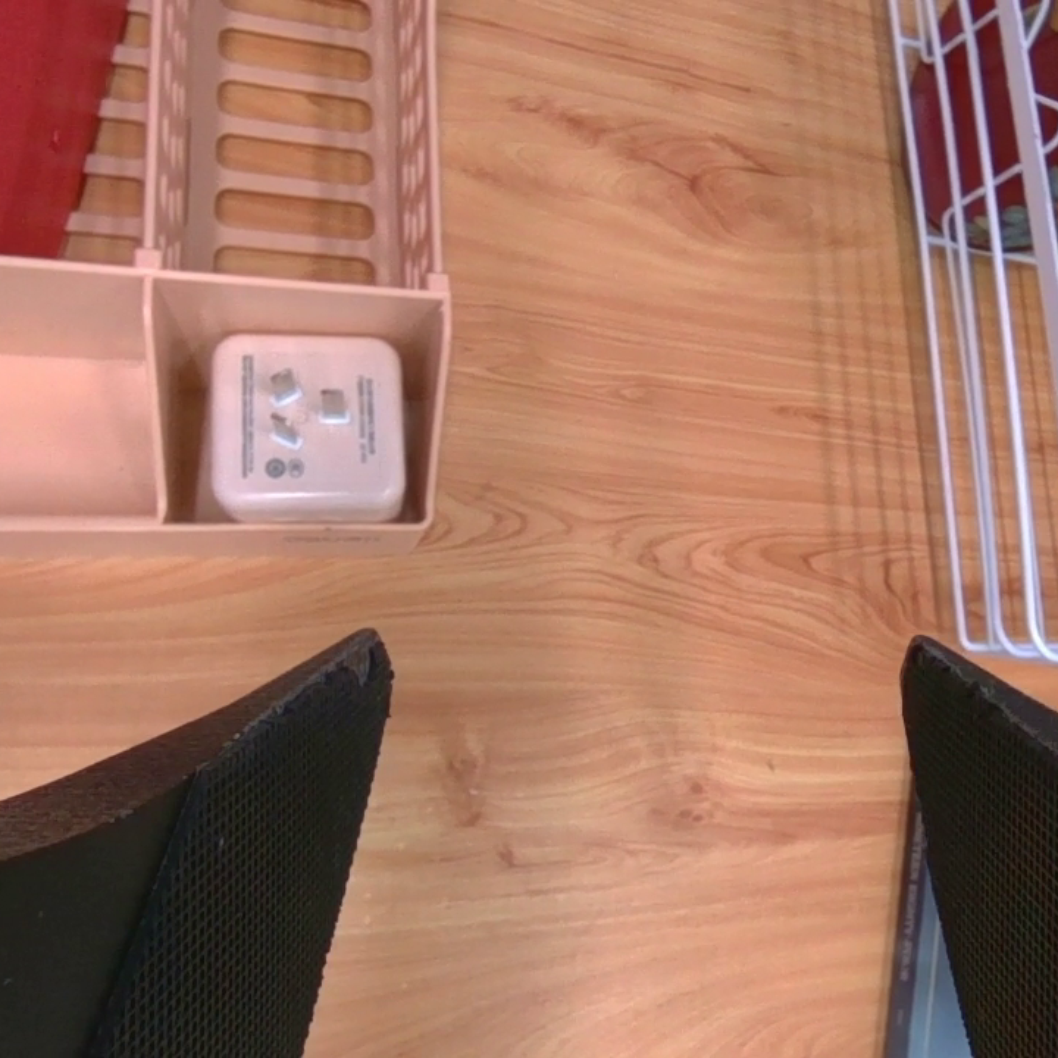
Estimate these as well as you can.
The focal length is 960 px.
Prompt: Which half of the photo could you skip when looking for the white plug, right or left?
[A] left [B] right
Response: B

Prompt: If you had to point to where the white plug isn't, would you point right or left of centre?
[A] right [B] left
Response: A

